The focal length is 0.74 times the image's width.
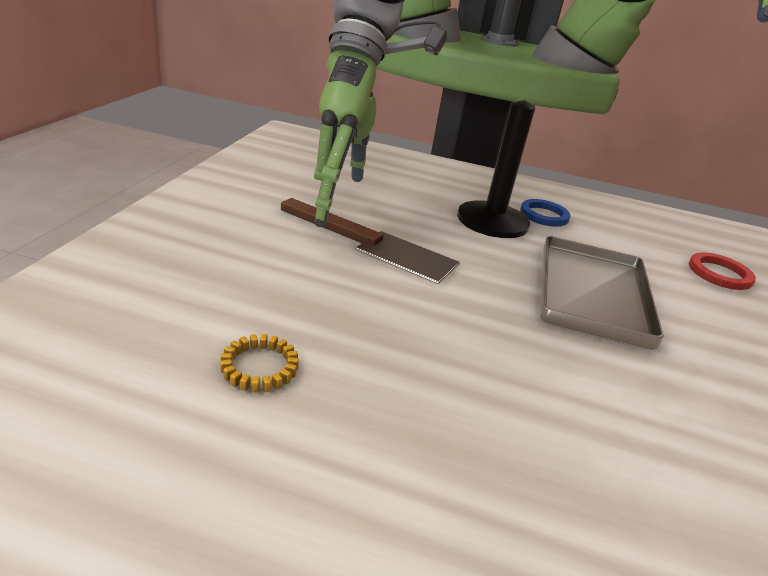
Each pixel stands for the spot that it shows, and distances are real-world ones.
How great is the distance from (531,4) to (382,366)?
116.6 centimetres

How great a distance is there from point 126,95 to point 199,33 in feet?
1.963

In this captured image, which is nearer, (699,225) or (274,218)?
(274,218)

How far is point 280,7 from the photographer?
338.0cm

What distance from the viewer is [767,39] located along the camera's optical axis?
2.868 meters

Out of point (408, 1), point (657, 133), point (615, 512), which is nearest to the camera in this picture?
point (615, 512)

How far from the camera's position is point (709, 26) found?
2901mm

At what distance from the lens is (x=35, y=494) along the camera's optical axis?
349 mm

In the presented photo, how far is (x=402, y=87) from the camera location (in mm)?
3434

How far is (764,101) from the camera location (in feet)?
9.855

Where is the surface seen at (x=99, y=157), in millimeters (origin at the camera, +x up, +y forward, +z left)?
(619, 2705, 1350)

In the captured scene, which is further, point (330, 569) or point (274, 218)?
point (274, 218)

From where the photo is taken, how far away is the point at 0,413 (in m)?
0.397

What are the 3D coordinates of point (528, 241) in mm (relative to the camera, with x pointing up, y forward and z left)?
(61, 746, -189)

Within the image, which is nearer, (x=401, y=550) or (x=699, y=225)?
(x=401, y=550)

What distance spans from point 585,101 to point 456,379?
2.913 feet

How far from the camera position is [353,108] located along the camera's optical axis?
1.953 feet

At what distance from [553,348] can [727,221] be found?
0.548 m

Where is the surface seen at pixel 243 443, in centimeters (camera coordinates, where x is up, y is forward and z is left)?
(-11.0, 40.4, 10.0)

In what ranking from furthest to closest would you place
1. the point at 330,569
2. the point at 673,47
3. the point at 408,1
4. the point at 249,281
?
1. the point at 673,47
2. the point at 408,1
3. the point at 249,281
4. the point at 330,569

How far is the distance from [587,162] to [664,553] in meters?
3.305

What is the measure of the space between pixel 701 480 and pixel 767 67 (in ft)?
10.794

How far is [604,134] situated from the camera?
3281 mm
